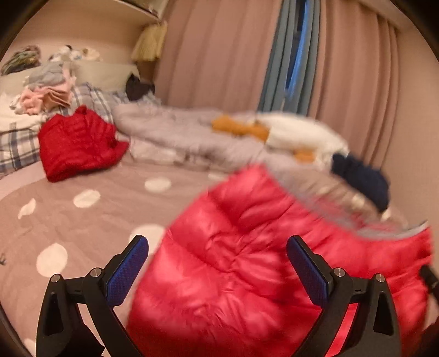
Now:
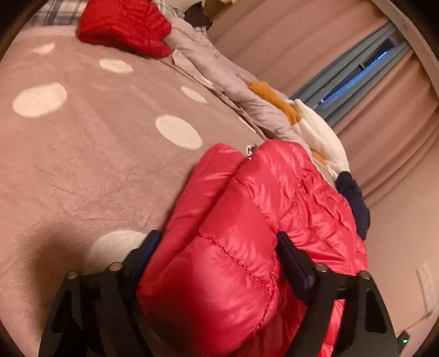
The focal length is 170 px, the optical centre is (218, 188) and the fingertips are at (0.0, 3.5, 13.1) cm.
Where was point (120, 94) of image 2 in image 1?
[98, 229]
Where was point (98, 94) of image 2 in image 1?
[84, 238]
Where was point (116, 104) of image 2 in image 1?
[98, 242]
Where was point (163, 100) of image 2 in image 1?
[131, 212]
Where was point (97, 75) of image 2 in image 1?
[77, 219]
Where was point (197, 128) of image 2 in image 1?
[163, 224]
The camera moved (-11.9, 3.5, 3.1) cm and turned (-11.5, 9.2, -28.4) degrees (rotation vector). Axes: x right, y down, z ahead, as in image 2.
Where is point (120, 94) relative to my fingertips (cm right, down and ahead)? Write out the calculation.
Same point in image 1: (98, 229)
Lens distortion: too large to triangulate
Estimated depth ≈ 17.0 cm
Right of the camera ≈ -13.0 cm
Down from the camera ≈ -12.4 cm
From the fingertips = (right, down, depth) − fingertips = (-13.0, -12.4, 17.0) − (0.0, 3.5, 13.1) = (-13.0, -15.9, 3.9) cm
Would closing now pinch that exact spot? no
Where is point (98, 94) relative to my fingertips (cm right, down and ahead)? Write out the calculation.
Same point in image 1: (84, 238)
Lens distortion: too large to triangulate
Estimated depth ≈ 14.1 cm
Right of the camera ≈ -14.3 cm
Down from the camera ≈ -11.2 cm
From the fingertips = (right, down, depth) − fingertips = (-14.3, -11.2, 14.1) − (0.0, 3.5, 13.1) = (-14.3, -14.7, 1.0) cm
Would closing now pinch that exact spot? no
